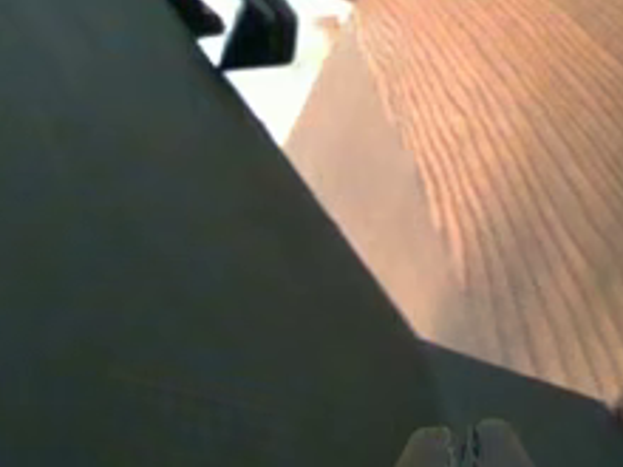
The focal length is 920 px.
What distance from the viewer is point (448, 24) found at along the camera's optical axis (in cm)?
63.1

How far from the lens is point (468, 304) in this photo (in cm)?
46.2

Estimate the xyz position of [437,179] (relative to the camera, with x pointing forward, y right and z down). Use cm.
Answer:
(55.4, 7.8, -3.3)

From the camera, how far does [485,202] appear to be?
0.483m

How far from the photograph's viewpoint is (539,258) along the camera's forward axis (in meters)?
0.409

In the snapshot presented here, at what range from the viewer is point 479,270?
1.522 feet

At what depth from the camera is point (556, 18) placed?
18.59 inches

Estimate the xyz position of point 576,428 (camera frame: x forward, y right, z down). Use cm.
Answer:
(30.0, 8.8, 6.5)

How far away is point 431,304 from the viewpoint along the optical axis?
504 millimetres

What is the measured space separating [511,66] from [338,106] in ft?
1.101

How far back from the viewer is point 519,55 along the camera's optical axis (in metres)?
0.499

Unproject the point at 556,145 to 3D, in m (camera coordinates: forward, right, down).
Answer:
(0.427, 0.117, -0.042)

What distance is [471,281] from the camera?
467mm
